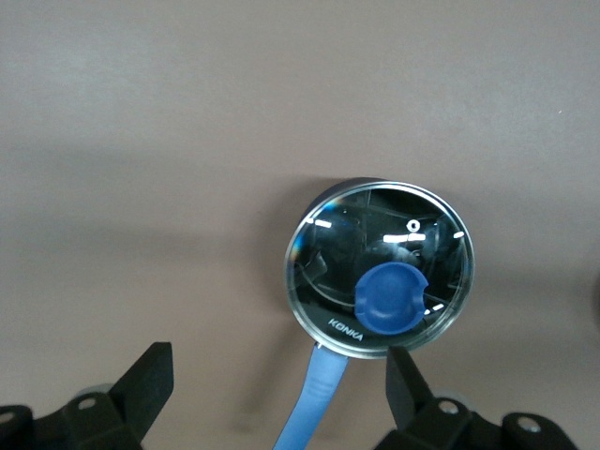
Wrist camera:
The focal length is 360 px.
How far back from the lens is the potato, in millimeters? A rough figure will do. Can't see any potato.
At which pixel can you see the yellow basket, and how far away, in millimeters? Not visible.
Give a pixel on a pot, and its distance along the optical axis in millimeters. [380, 267], 278mm
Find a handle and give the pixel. [314, 398]
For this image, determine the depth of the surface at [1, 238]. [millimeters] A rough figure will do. 404mm.
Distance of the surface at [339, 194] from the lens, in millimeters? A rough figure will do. 312mm.
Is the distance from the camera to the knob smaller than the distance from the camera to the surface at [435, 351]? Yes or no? Yes.
